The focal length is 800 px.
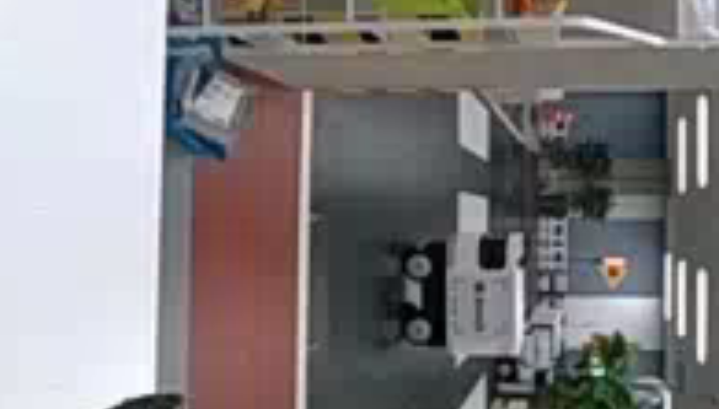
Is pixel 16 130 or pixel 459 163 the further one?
pixel 459 163

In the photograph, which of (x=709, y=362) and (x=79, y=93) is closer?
(x=79, y=93)

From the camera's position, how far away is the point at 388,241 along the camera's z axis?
450.8cm

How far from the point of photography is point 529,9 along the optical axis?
1476 millimetres

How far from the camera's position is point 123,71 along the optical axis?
19.69 inches

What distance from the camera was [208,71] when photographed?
1678mm

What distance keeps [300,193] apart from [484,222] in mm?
5094

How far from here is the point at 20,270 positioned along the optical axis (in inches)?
16.60

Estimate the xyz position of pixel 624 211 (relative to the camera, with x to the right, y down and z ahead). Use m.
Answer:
(3.796, 0.110, 10.991)

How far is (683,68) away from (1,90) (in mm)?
2268

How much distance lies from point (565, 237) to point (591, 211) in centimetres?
52.6

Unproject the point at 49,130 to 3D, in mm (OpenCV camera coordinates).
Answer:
(-154, -38, 438)

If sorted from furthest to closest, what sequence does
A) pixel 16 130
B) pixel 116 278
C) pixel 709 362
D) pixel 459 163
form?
pixel 709 362, pixel 459 163, pixel 116 278, pixel 16 130

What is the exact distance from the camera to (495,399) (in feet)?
28.635

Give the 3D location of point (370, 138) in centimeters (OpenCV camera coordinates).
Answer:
(7.4, -34.6, 421.0)

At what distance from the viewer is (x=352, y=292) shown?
385.4cm

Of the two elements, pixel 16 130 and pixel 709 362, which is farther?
pixel 709 362

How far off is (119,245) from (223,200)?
2097 mm

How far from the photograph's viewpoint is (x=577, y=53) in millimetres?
2240

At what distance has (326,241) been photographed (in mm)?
3520

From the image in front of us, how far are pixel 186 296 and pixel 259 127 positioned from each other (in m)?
0.720

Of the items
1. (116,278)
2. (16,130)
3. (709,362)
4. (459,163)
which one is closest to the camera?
(16,130)
